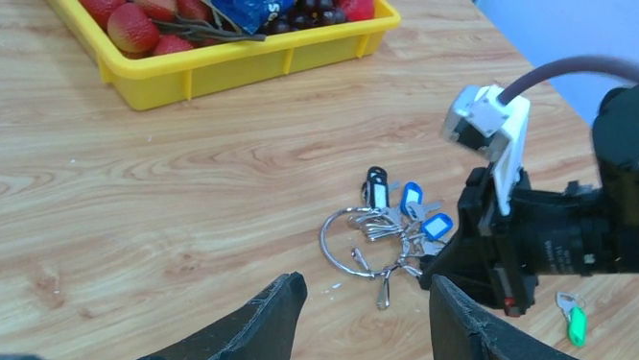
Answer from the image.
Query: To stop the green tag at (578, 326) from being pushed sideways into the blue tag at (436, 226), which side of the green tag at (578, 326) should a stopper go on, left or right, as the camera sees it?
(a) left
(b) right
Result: (a) left
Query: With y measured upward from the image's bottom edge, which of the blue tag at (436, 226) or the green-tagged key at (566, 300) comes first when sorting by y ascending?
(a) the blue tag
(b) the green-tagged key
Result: (b) the green-tagged key
